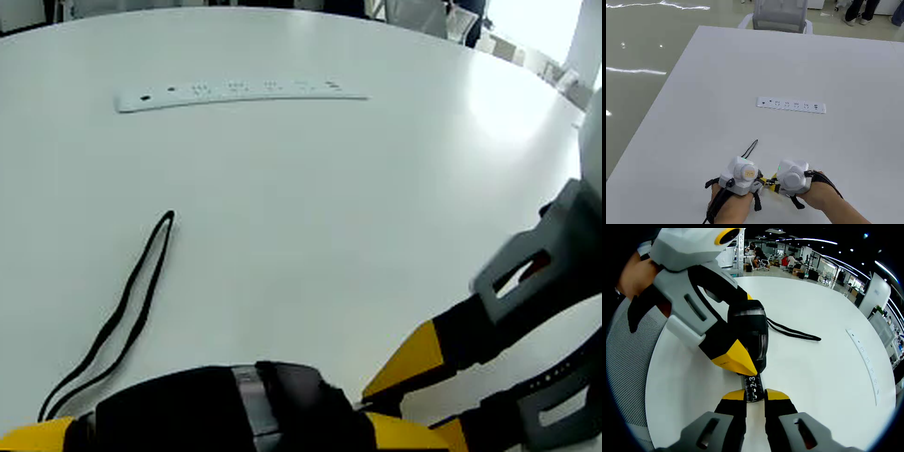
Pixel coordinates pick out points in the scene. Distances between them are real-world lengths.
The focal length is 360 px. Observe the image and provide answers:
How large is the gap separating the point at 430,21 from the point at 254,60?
1338mm

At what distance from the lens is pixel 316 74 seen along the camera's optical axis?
1.534 feet

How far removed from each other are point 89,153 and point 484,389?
32.8 cm

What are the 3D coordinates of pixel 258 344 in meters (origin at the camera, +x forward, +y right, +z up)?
(0.169, -0.020, -0.058)

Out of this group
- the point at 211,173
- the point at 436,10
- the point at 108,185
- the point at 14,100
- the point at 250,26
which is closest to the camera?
the point at 108,185

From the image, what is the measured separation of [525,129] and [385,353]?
604 millimetres

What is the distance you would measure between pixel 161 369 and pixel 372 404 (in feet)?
0.33

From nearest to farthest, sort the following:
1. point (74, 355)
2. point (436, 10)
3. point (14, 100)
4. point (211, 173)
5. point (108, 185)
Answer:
point (74, 355), point (108, 185), point (211, 173), point (14, 100), point (436, 10)

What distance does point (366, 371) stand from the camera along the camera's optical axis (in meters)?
0.17

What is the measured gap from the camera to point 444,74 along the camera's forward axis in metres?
0.67

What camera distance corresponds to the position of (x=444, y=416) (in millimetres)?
160

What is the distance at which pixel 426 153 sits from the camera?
36.2cm

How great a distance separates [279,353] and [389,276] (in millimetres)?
90

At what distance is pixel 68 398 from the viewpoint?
0.396 feet

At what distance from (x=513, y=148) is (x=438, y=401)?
1.449ft

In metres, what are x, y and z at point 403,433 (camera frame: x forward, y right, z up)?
(0.091, 0.033, -0.059)

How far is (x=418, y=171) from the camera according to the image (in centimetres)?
32.6

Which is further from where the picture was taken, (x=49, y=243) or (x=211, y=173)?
(x=211, y=173)

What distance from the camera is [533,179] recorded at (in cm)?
40.6

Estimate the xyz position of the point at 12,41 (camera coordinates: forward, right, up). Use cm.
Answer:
(51.8, -58.4, 42.5)

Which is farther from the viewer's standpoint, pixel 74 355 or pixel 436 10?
pixel 436 10

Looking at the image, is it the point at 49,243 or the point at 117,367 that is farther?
the point at 49,243

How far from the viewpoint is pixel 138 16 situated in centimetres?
66.0
